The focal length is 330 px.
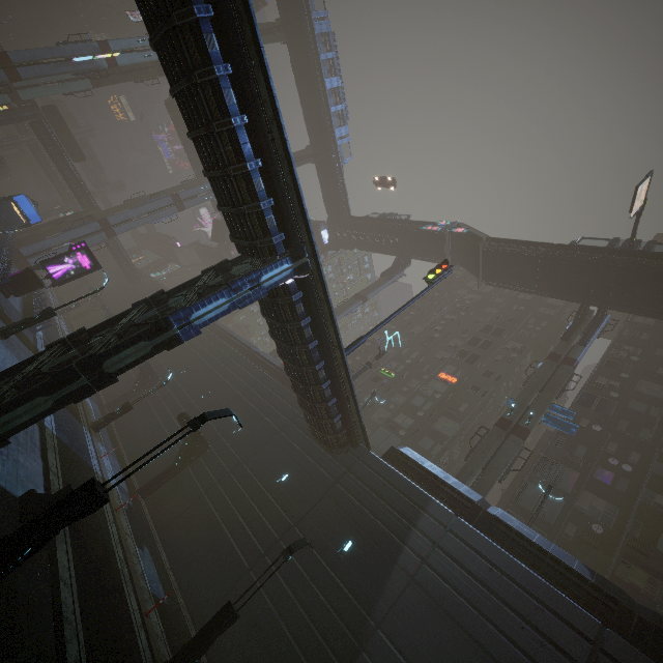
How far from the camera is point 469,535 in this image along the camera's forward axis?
1556 centimetres

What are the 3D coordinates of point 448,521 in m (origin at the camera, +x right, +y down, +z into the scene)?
(5.71, 9.32, 16.25)

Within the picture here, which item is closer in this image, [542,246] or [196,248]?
[542,246]

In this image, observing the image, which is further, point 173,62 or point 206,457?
point 206,457

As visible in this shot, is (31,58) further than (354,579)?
Yes

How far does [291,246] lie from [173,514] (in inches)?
710

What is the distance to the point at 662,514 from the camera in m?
23.7

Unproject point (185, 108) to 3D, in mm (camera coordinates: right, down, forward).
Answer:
(-5022, -7702, 11438)

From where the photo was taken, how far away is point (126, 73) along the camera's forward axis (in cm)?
4509

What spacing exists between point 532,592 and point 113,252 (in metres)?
66.1

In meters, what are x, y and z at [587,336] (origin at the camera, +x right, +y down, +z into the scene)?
(22.60, 0.41, 29.22)

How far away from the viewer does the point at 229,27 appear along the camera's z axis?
9.74m

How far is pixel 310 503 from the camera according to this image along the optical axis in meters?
18.8

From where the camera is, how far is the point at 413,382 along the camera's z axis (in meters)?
40.0

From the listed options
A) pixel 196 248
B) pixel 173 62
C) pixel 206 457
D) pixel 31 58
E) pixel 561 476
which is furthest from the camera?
pixel 196 248

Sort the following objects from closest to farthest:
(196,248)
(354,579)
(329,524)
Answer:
(354,579) → (329,524) → (196,248)

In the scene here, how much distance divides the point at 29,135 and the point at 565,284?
3765 inches

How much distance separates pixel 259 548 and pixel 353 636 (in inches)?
236

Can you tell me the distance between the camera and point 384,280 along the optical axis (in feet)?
157

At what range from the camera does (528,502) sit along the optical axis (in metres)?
25.1

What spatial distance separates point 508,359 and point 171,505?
36.4 m

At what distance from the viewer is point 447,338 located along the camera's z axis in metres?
44.4

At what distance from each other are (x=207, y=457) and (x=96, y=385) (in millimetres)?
14505
